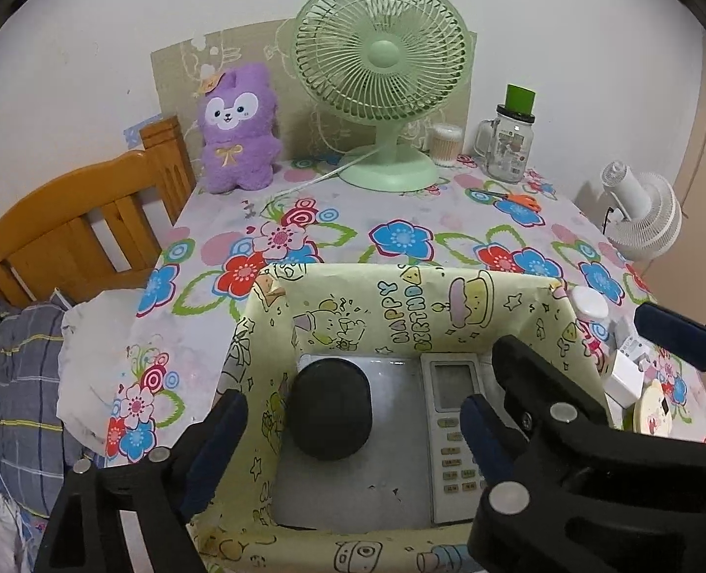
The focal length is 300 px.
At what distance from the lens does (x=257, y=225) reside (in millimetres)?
384

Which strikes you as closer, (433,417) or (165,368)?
(433,417)

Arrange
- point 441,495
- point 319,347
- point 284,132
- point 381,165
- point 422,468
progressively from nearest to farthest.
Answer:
1. point 441,495
2. point 422,468
3. point 319,347
4. point 381,165
5. point 284,132

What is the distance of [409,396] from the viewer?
208mm

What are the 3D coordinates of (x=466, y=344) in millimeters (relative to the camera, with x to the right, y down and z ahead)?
(83, 42, 207)

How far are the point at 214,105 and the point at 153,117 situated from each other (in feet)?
0.524

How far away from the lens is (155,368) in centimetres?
23.0

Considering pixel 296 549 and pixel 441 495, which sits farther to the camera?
pixel 441 495

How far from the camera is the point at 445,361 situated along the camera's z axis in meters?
0.207

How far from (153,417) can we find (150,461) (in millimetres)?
190

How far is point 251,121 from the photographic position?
39.9 centimetres

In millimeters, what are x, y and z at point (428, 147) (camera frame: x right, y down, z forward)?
(147, -276, 538)

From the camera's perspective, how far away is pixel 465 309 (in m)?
0.185

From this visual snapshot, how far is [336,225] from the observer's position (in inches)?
14.84

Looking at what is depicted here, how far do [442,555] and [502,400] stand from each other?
0.154 metres

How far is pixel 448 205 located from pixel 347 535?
41.4 cm

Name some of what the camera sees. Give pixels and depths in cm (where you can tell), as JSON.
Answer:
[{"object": "white remote control", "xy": [452, 427], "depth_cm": 17.0}, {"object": "yellow birthday-paper box", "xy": [400, 314], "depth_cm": 19.1}, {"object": "wooden headboard", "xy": [69, 228]}]

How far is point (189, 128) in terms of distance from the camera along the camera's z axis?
45.0cm
